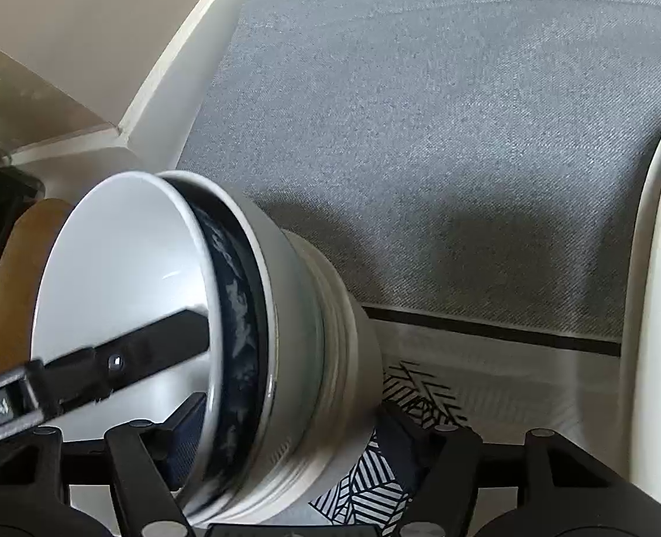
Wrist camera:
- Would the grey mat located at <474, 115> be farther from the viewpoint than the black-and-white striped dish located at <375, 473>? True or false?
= true
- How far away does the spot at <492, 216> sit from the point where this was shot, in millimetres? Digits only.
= 170
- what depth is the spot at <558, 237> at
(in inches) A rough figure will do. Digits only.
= 6
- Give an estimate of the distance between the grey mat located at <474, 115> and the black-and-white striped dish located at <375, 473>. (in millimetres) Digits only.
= 163
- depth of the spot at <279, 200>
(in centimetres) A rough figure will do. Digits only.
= 23
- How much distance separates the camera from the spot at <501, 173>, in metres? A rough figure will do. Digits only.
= 0.17
